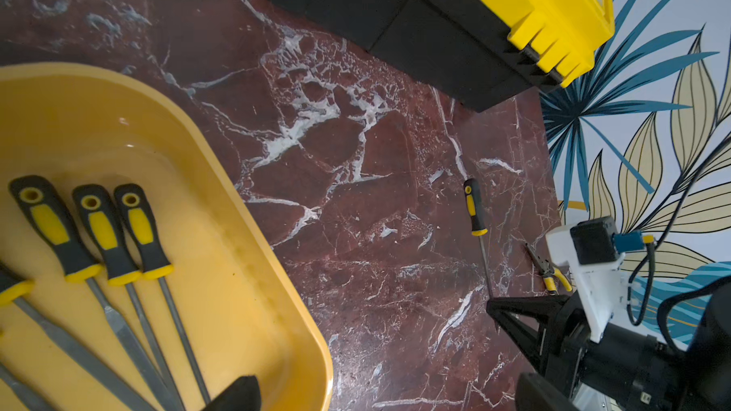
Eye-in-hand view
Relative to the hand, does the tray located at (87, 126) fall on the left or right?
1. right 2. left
2
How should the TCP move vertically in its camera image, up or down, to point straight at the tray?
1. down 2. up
2
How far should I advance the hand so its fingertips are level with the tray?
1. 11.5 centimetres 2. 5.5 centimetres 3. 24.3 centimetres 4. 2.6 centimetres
1
